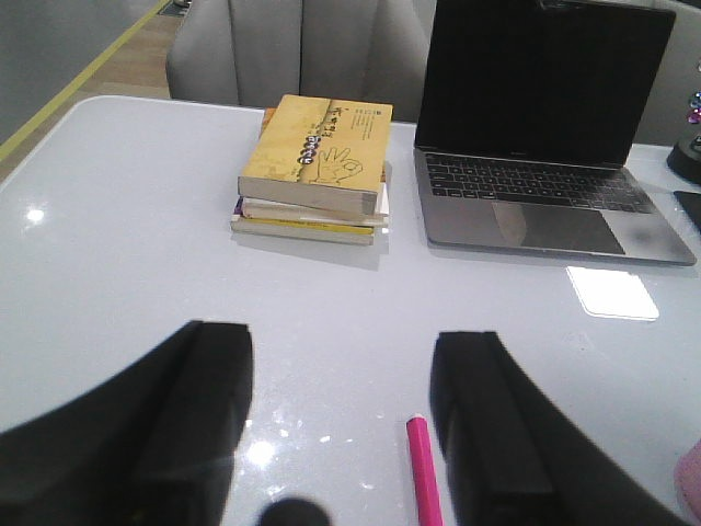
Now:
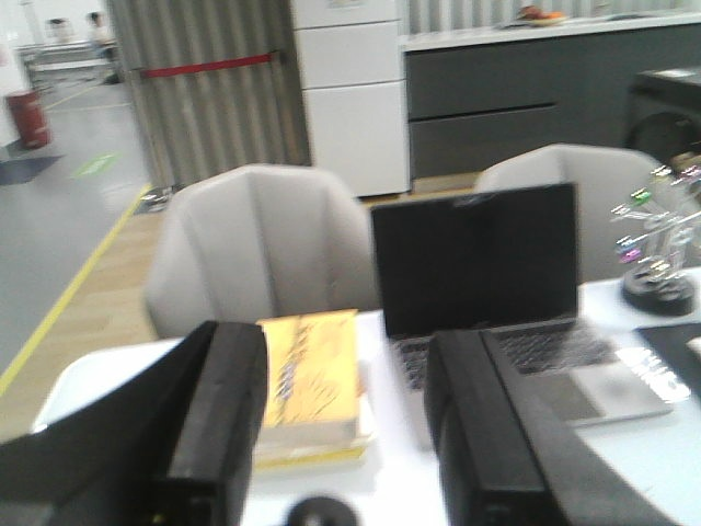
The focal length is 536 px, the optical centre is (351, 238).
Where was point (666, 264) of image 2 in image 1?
out of view
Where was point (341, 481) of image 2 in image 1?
[345, 254]
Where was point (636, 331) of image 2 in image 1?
[675, 193]
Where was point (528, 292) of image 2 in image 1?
[577, 129]
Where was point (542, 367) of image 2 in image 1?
[571, 202]
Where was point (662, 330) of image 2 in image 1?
[699, 198]
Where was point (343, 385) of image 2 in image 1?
[368, 164]
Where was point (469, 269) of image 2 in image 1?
[523, 88]
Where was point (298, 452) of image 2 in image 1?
[310, 216]
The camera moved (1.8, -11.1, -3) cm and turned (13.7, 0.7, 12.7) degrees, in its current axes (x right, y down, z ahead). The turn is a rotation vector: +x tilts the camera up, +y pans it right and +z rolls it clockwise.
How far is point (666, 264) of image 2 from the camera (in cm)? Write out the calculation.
Match in image 1: out of view, so can't triangulate
Estimated depth ≈ 81.9 cm
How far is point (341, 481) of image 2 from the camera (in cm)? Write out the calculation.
Match in image 1: (345, 254)
Lens distortion: small
Corrected for the turn = (345, 254) rotated by (-13.7, -0.7, -12.7) degrees = (356, 386)
Parallax in y = 386 − 481 = -95 px
Pixels from centre = 386 − 238 = 148 px
Depth = (focal length × move down − pixels from centre × move ahead) ÷ parallax = (536 × (-11.1) − 148 × (-3)) ÷ (-95) = (-5949.6 − (-444)) ÷ (-95) = -5505.6 ÷ (-95) = 58.0 cm
